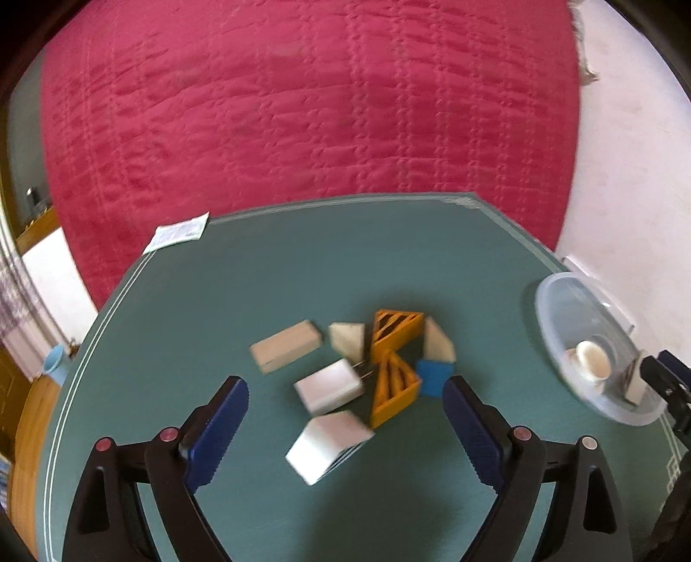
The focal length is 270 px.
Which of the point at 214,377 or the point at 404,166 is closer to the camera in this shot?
the point at 214,377

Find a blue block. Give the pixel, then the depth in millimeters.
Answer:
(434,378), 180 millimeters

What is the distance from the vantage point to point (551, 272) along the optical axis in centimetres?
28.8

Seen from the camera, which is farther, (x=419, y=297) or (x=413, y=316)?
(x=419, y=297)

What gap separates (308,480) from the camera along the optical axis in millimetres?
141

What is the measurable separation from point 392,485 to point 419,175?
22.46 inches

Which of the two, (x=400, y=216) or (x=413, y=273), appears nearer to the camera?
(x=413, y=273)

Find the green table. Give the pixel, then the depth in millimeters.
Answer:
(259, 277), 310 millimeters

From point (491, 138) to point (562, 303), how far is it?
47.1 cm

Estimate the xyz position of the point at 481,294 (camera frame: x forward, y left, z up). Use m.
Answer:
(0.264, -0.148, 0.006)

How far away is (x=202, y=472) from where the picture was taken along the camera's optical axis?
0.059 meters

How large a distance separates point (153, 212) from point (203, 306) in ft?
1.324

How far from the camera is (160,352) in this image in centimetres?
22.8

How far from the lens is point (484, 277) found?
0.284 m

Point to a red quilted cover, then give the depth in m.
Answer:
(302, 108), 0.419 m

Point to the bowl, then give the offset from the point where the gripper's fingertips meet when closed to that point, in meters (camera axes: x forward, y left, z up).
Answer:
(562, 311), offset (0.095, -0.242, 0.022)

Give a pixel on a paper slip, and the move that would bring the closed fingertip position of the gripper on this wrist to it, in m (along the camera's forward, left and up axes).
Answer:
(177, 231), offset (0.310, 0.337, 0.171)

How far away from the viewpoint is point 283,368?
0.214m

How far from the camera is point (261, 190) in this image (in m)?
0.504

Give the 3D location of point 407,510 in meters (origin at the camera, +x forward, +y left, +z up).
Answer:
(0.123, -0.037, -0.129)

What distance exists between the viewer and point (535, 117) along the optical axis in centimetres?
41.4

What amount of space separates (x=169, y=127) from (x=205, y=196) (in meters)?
0.191
